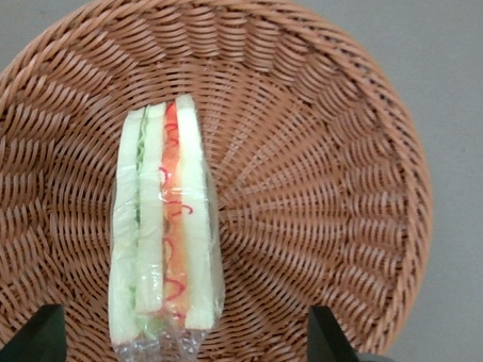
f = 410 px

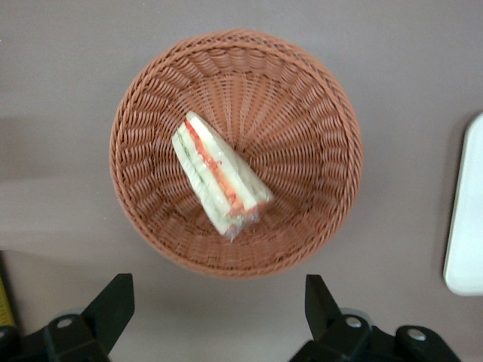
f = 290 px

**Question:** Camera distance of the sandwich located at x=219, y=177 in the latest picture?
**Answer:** Somewhere near 29.4 cm.

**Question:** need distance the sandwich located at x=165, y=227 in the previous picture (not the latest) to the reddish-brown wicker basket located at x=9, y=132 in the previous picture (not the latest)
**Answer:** Roughly 12.7 cm in a straight line.

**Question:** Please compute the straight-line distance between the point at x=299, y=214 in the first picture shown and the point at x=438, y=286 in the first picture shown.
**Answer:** 13.1 cm

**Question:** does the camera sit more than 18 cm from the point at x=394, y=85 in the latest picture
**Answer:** Yes.

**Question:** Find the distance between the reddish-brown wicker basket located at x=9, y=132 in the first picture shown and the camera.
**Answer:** 25.0 cm, roughly.

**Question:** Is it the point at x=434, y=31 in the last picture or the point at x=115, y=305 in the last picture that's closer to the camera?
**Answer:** Closer: the point at x=115, y=305 in the last picture

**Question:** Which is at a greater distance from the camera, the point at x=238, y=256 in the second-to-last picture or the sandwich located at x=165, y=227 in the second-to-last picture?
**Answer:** It's the point at x=238, y=256 in the second-to-last picture.

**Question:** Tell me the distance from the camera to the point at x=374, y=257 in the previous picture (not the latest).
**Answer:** About 28.2 cm from the camera.

